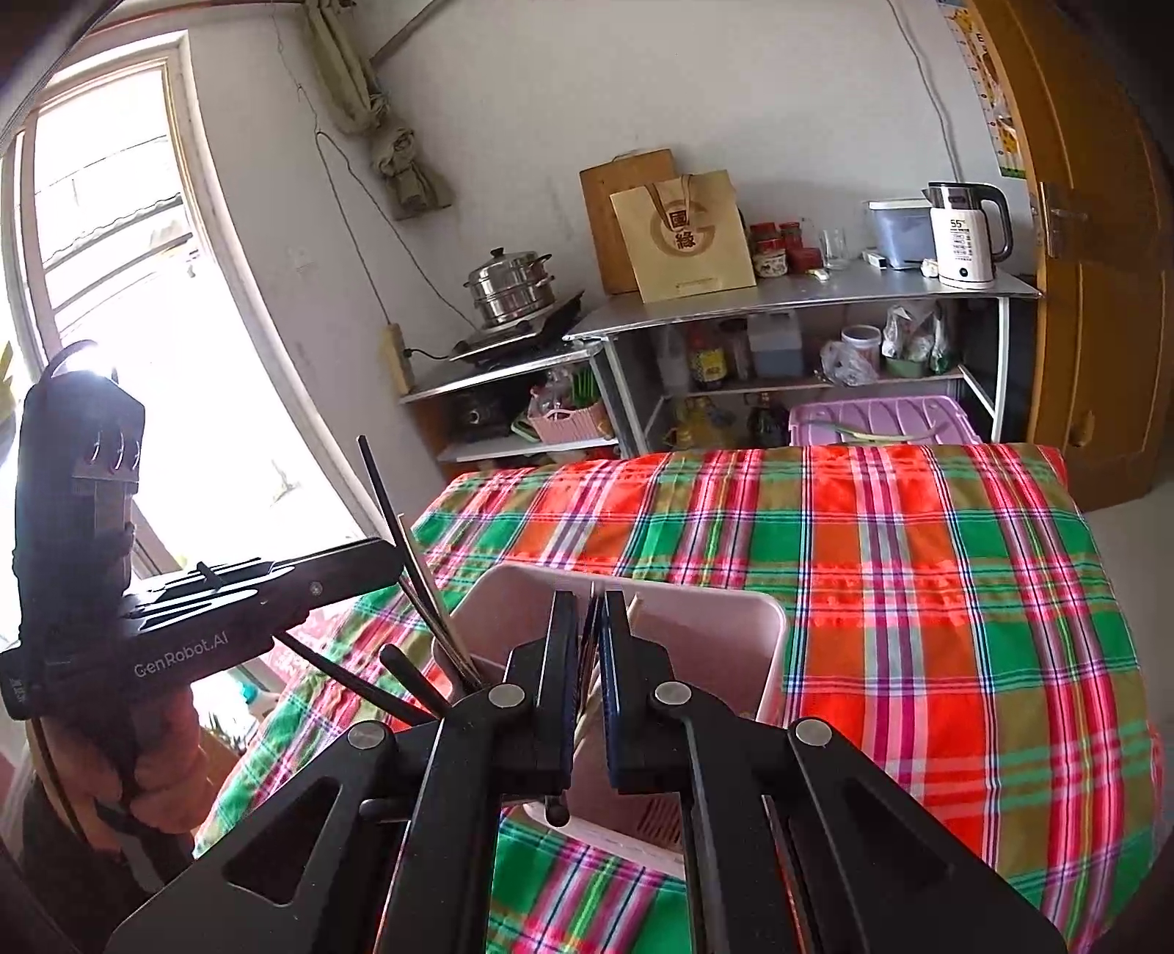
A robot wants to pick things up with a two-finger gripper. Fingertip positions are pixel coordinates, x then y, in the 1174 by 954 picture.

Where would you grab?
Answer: [[316, 705], [362, 655]]

